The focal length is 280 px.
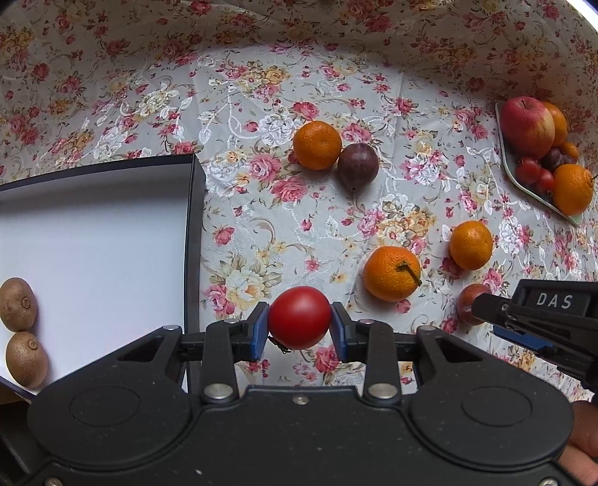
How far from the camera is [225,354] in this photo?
3.03 inches

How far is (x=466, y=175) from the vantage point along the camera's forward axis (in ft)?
0.803

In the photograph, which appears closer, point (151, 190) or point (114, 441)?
point (114, 441)

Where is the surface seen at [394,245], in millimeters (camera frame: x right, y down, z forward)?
(76, 1, 221)

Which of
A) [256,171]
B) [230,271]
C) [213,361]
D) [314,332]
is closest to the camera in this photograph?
[213,361]

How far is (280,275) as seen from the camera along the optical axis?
208 millimetres

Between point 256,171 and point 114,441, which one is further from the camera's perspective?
point 256,171

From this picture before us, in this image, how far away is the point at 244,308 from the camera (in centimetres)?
20.0

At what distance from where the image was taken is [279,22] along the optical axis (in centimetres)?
25.1

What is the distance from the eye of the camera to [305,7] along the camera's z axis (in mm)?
231

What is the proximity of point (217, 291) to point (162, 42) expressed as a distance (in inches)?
12.03

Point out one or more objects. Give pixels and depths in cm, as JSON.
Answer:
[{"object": "red tomato", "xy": [299, 317], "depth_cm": 12.5}, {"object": "black box", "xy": [194, 239], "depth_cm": 18.7}]

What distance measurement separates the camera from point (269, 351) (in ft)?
0.638

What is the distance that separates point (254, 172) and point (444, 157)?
0.187 meters

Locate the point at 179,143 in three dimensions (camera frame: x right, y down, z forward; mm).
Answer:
(-113, -93, 230)

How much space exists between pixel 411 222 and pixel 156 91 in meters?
0.296

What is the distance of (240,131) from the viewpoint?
236 millimetres

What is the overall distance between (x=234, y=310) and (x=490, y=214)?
0.256 m
